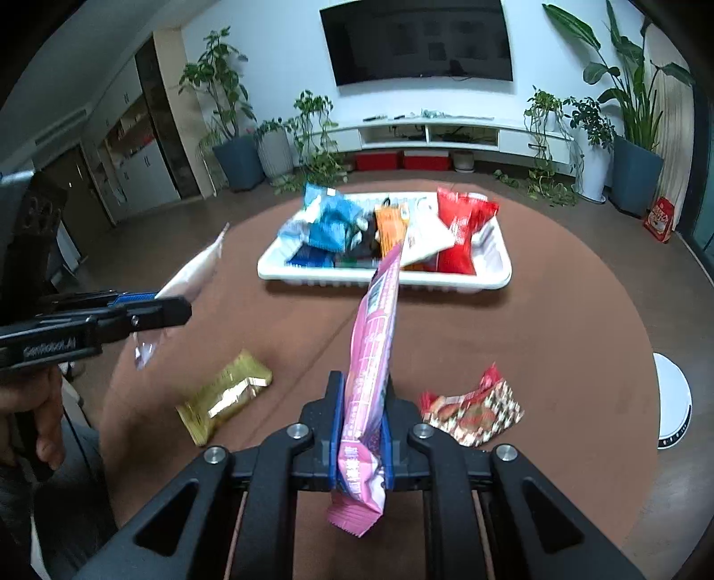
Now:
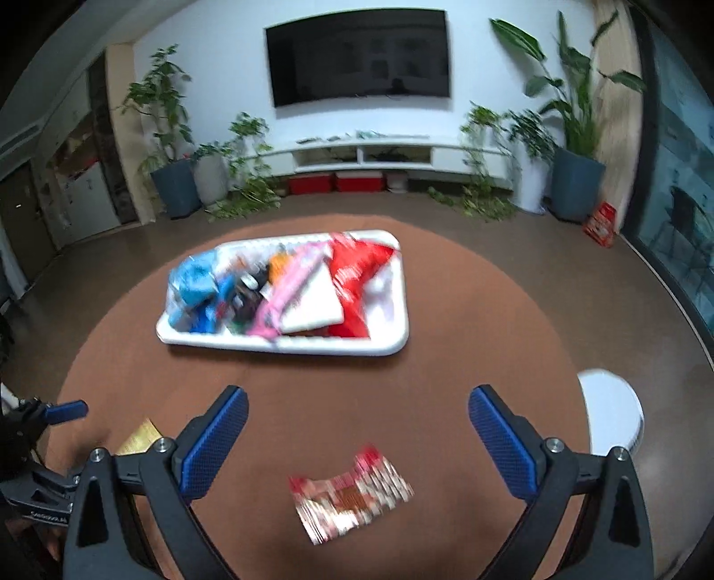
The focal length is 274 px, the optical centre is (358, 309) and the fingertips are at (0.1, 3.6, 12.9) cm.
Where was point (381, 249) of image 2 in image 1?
[484, 203]
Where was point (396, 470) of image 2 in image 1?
[511, 393]
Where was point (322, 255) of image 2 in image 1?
[431, 205]
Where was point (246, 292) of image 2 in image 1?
[359, 232]
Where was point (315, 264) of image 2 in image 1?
[426, 212]
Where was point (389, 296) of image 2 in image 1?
[487, 245]
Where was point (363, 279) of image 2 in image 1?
[471, 227]
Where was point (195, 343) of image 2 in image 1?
[298, 279]
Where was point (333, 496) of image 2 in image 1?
[462, 413]
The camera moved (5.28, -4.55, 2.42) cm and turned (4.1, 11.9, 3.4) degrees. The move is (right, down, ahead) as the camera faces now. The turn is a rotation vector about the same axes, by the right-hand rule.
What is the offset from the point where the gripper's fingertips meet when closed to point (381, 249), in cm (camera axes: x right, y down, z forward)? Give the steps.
Match in image 1: (484, 203)
Lens distortion: too large to triangulate
Depth by eye ~ 29.5 cm
Right of the camera ~ 2.6 cm
Down from the camera ~ -6.7 cm
Offset = (right, down, depth) - fingertips = (2.6, -6.7, 29.5) - (0.1, 3.6, 12.9) = (2.5, -10.3, 16.6) cm
Between the fingers? no
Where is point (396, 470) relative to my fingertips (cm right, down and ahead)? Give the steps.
Match in image 1: (511, 393)
Lens distortion: too large to triangulate
Depth by eye ~ 17.7 cm
Right of the camera ~ 2.8 cm
Down from the camera ~ 12.0 cm
Offset = (right, down, depth) - fingertips = (2.8, 12.0, 17.7) - (0.1, 3.6, 12.9) = (2.7, 8.4, 4.8) cm
Between the fingers? no
